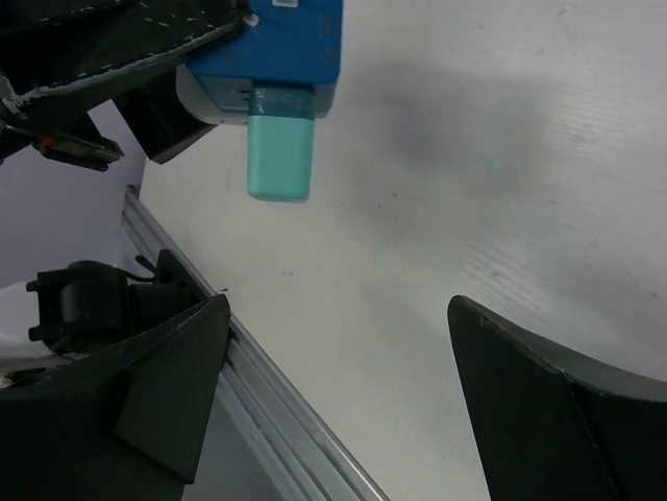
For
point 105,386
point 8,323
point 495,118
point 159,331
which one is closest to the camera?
point 105,386

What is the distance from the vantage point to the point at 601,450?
0.206 feet

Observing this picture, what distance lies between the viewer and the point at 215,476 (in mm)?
453

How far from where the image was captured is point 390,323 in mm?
281

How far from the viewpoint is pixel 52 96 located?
0.130 metres

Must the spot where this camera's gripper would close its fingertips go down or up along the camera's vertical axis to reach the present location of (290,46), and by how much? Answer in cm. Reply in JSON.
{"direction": "up", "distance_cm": 9.8}

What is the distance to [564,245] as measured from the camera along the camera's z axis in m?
0.203

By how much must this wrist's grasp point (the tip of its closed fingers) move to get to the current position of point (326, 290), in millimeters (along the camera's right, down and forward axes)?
(-11, 9, 178)

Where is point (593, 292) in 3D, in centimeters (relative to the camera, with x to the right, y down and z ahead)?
(12.0, 1.7, 19.3)

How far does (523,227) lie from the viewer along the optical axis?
21.7 centimetres

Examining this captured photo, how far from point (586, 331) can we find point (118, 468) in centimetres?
19.9

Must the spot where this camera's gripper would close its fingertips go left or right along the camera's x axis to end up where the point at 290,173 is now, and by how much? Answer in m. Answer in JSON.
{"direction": "left", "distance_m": 0.020}

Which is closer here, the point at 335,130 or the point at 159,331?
the point at 159,331

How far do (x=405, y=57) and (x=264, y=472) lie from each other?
0.369 meters

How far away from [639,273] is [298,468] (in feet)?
0.953

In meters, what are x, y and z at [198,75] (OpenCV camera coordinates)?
(-0.055, -0.069, 0.155)

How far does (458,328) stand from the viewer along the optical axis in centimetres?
13.9

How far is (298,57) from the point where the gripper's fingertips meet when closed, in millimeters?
95

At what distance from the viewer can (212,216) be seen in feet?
1.544

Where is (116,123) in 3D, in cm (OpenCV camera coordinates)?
(-33.9, -20.0, 61.0)

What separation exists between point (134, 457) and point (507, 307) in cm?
19.3

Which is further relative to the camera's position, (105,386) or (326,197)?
(326,197)

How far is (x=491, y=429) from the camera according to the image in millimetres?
109

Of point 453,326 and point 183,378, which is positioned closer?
point 183,378

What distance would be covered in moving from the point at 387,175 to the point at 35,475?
0.254 metres

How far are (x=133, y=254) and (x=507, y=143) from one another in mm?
610

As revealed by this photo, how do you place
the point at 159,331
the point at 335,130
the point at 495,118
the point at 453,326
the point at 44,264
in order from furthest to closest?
the point at 44,264
the point at 335,130
the point at 495,118
the point at 453,326
the point at 159,331
